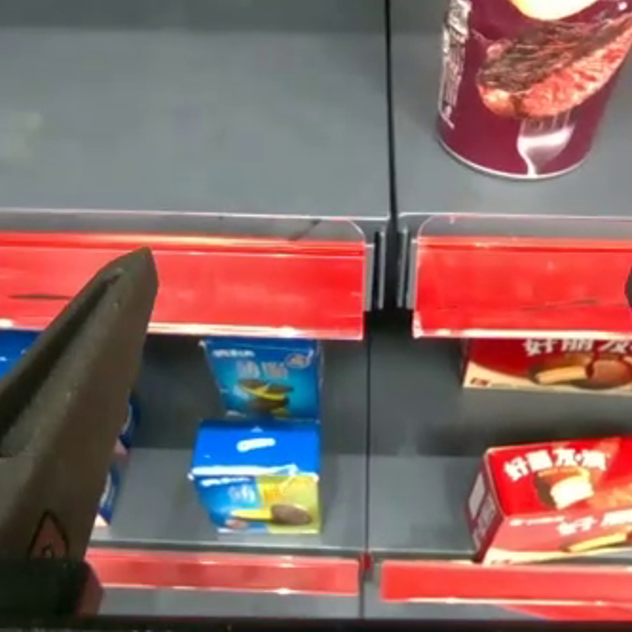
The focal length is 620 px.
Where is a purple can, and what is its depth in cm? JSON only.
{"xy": [547, 4], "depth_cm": 19.2}
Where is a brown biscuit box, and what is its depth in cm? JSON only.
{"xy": [576, 498], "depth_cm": 47.2}
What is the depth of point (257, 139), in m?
0.266
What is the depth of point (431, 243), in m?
0.223
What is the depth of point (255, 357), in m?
0.549
